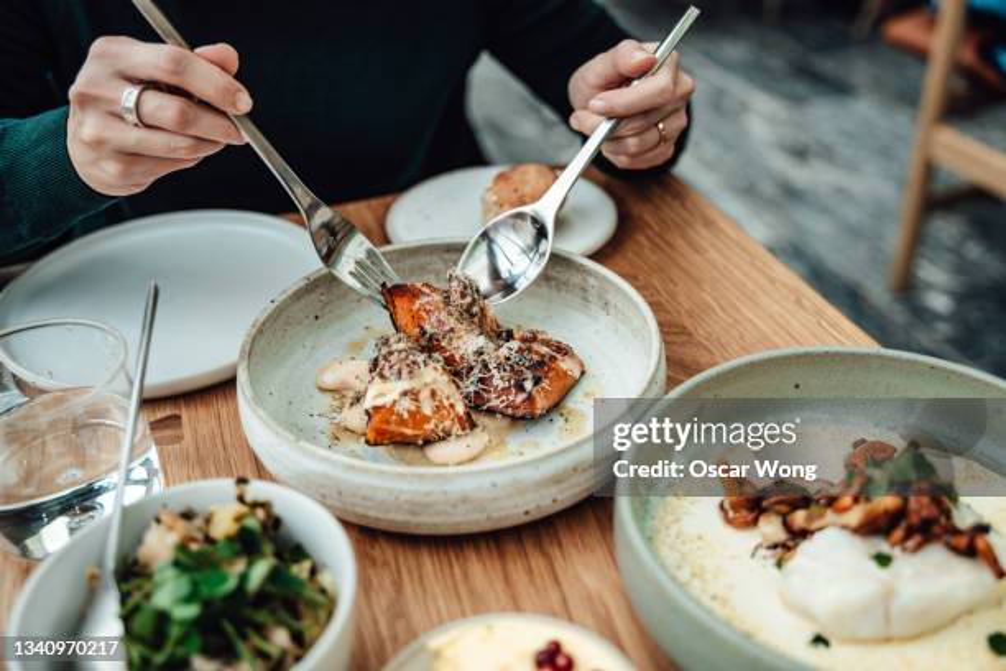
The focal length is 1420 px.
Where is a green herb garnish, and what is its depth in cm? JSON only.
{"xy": [901, 474], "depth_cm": 63.9}
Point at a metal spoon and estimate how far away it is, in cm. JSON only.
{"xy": [106, 581], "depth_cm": 60.6}
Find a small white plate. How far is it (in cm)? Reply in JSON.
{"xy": [466, 211], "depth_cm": 99.7}
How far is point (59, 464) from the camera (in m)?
0.696
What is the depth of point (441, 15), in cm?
110.5
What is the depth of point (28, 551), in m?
0.690
